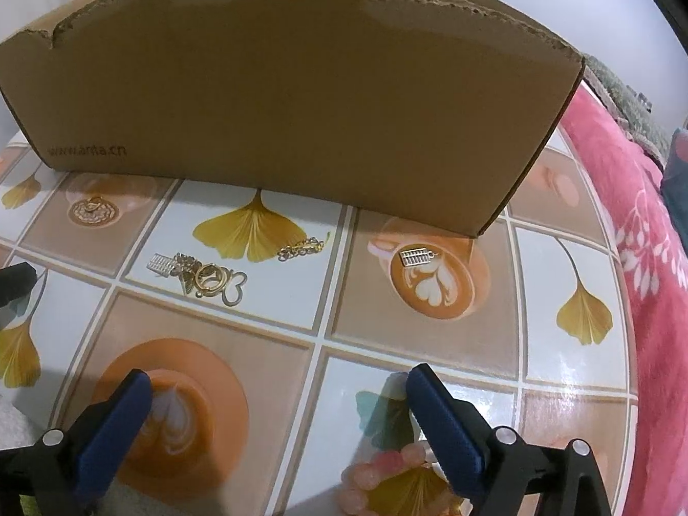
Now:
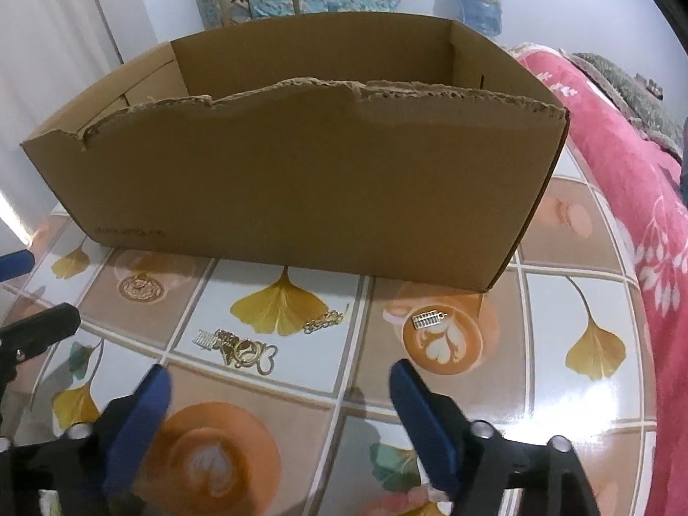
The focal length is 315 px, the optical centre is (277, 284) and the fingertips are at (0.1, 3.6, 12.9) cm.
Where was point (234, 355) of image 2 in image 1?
[195, 283]
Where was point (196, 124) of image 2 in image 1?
[184, 13]
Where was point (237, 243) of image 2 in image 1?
[207, 164]
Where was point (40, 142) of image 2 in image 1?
[4, 47]
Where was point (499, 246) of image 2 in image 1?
[495, 190]
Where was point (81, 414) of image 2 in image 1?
[18, 356]
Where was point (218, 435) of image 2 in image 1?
[174, 379]
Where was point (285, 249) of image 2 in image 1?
[261, 171]
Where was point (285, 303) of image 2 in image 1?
[258, 227]
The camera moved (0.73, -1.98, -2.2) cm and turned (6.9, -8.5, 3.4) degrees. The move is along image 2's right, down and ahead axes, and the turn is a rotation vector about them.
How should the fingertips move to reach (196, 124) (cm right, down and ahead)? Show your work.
Match in image 1: (184, 13)
Lens distortion: too large to triangulate
Depth by eye: about 11.4 cm
Right of the camera: about -3.3 cm
Down from the camera: about -6.6 cm
From the fingertips = (right, down, depth) - fingertips = (-3.3, -6.6, 11.4) - (0.1, 3.6, 12.9) = (-3.4, -10.2, -1.5) cm
If I closed now, would that point be between the fingertips? no
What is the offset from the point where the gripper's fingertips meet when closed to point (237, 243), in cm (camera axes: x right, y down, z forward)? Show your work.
Match in image 1: (207, 164)
Lens distortion: too large to triangulate
Depth by eye: about 18.3 cm
Right of the camera = (x - centre x) * depth / focal length = (237 - 277) * 18.3 / 315 = -2.3 cm
Down from the camera = (y - centre y) * depth / focal length = (243 - 284) * 18.3 / 315 = -2.4 cm
From the fingertips = (right, down, depth) - fingertips = (-2.3, -2.4, 18.3) - (0.1, 3.6, 12.9) = (-2.4, -6.0, 5.4) cm
If I closed now, would that point be between the fingertips? no
